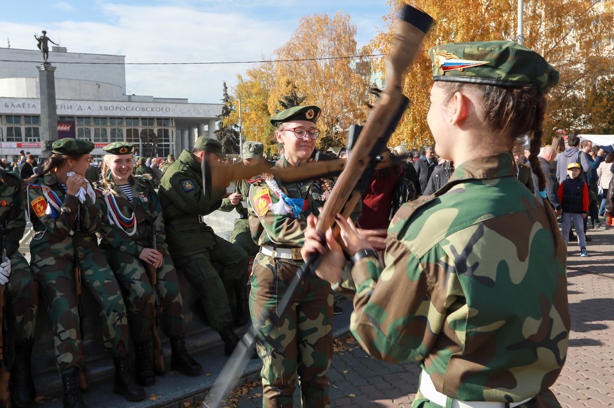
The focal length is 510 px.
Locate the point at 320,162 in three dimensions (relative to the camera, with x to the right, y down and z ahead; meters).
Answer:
(0.05, -0.14, 1.77)

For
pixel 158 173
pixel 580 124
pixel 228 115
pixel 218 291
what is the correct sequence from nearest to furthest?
pixel 218 291, pixel 158 173, pixel 580 124, pixel 228 115

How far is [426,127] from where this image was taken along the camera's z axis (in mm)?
20766

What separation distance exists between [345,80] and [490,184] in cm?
3415

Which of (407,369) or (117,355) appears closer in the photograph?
(117,355)

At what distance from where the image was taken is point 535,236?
1.45 meters

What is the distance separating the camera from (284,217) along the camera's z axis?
311 cm

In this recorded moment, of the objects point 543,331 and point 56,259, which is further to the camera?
point 56,259

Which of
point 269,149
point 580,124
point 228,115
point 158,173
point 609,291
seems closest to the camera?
point 609,291

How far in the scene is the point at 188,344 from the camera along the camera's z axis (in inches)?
197

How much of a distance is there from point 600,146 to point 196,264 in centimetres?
1688

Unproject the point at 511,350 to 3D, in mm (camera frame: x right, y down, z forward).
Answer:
(564, 403, 1401)

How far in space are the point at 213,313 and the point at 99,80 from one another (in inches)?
3235

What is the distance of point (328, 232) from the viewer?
1.71 meters

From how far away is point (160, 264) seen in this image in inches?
182

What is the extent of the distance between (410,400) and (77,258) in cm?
305

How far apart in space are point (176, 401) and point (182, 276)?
4.37ft

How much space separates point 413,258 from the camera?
4.59ft

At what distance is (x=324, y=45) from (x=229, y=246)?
31.9 metres

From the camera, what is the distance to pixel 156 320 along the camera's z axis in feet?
14.9

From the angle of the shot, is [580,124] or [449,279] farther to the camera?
[580,124]

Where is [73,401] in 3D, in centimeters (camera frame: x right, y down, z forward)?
(-174, 147, 380)

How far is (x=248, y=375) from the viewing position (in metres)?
4.64
